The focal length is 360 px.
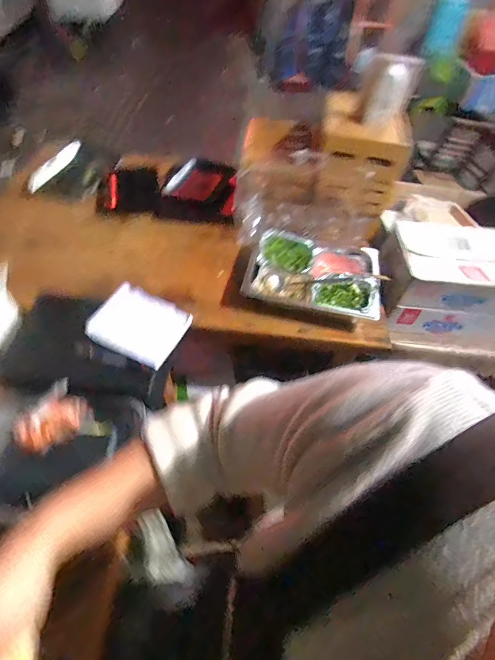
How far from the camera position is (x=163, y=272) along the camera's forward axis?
930 mm

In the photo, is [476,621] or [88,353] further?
[88,353]

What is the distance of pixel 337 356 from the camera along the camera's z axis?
0.883 metres

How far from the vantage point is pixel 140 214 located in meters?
1.071

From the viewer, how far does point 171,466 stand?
0.329 metres

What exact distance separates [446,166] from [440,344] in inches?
74.68

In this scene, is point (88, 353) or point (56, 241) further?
point (56, 241)

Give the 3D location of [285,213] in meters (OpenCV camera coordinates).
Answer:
(0.110, -0.337, 1.026)

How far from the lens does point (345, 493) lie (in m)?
0.197

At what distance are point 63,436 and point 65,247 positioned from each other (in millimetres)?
590

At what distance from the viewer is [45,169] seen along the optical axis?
118.2 cm

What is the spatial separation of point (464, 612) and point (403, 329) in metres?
0.886

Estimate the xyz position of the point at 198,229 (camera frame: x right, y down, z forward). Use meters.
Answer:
(-0.140, -0.288, 1.020)

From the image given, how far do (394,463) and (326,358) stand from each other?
0.731 m

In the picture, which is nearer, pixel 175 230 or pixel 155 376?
pixel 155 376

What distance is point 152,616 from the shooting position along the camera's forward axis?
879 millimetres

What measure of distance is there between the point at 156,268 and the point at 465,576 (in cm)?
89.6

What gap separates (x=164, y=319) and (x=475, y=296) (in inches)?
28.46

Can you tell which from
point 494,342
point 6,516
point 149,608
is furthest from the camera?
point 494,342

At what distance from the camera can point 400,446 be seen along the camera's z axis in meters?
0.187

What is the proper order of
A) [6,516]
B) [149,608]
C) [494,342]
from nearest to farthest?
[6,516], [149,608], [494,342]

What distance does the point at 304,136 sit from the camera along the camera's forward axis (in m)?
1.075

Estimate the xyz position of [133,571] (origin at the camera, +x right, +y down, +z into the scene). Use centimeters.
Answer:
(-28.6, 60.8, 89.6)
